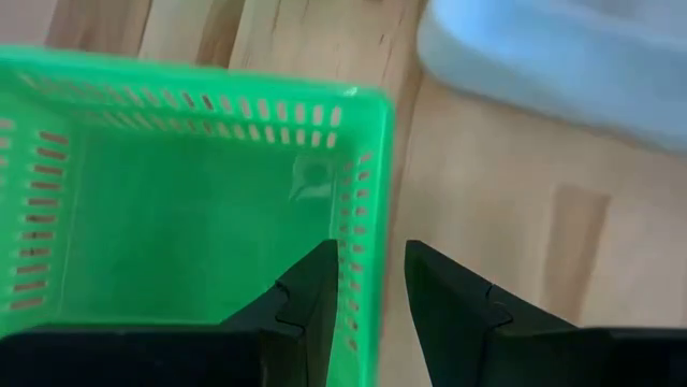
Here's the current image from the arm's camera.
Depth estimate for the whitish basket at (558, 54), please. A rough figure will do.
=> 19 cm
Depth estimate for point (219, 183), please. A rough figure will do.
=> 17 cm
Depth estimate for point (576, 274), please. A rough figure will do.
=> 18 cm
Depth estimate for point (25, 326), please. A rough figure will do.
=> 15 cm
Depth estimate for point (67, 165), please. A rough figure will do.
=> 16 cm
